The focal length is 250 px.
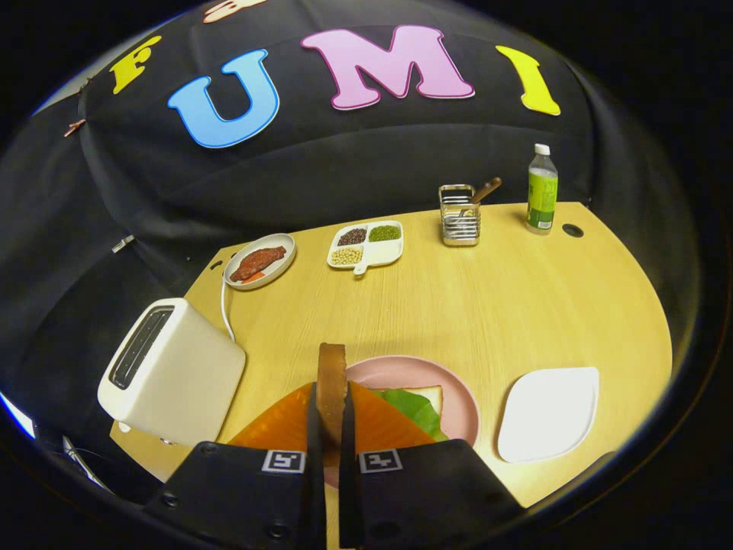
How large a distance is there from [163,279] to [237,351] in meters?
0.849

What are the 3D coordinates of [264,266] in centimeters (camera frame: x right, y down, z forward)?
(-23.4, -2.5, 54.5)

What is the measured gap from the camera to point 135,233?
2.248ft

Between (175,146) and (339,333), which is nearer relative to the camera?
(339,333)

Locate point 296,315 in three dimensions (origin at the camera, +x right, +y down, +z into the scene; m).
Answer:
(-0.120, 0.080, 0.417)

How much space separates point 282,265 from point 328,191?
28.0 centimetres

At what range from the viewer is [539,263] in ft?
1.226

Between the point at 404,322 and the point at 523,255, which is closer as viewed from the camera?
the point at 404,322

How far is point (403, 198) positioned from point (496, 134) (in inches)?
13.42

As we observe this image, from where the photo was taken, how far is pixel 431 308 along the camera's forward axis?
36.4cm

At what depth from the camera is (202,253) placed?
82.8cm

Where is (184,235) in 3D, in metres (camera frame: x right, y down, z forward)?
(-0.677, -0.181, 0.752)

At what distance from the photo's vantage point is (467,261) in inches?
16.64

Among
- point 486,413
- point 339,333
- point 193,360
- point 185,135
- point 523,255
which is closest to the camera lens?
point 486,413

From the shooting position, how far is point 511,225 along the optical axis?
477mm

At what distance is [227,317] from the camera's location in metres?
0.449

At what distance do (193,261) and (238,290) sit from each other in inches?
21.63

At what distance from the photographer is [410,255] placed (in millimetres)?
474

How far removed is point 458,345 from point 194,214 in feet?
2.902

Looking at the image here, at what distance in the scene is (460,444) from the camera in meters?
0.068

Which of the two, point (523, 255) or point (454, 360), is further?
point (523, 255)

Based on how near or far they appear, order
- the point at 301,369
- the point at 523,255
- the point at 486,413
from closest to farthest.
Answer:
the point at 486,413 < the point at 301,369 < the point at 523,255

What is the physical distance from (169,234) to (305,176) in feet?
2.027
